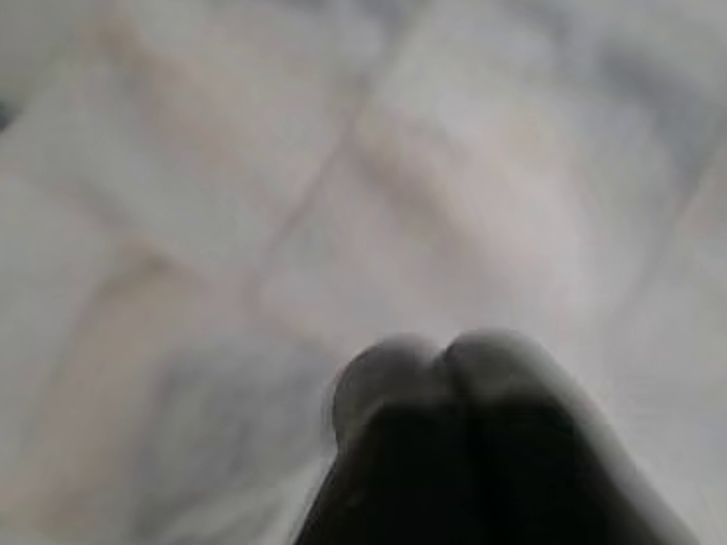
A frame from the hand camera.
Could you work out the distance between the surface at 202,214 and the surface at 554,303?

Around 30.6 cm.

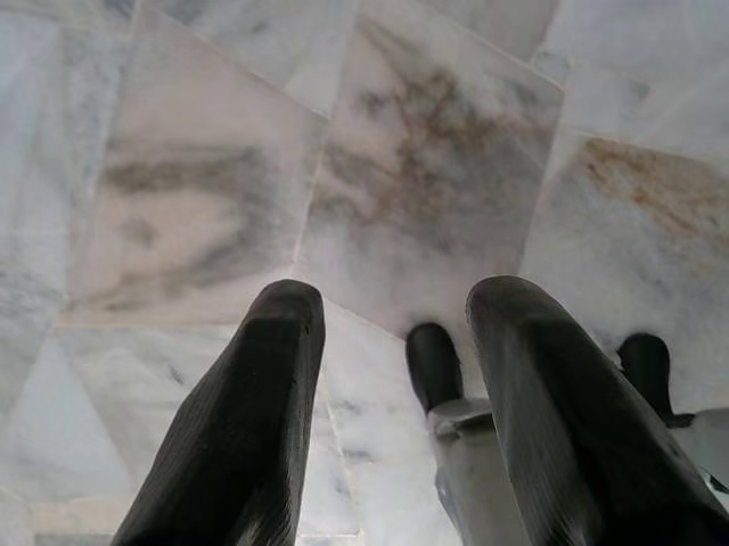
Could you work out the distance between the surface at 554,99 and the surface at 379,339?

Around 41.7 cm.

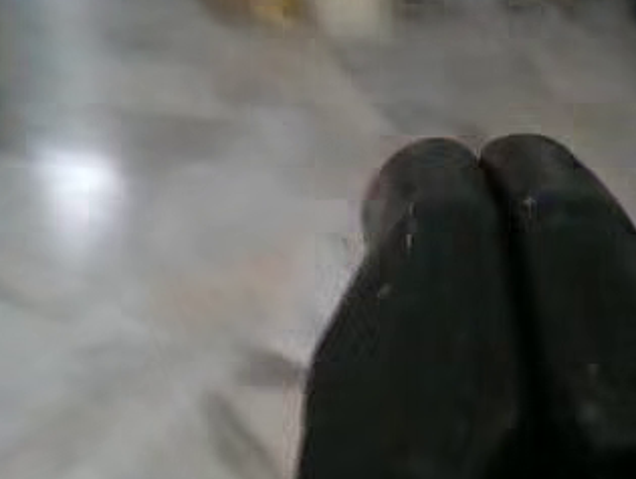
Could you work out the distance between the surface at 110,457 and the surface at 142,439?

Around 4.5 cm.

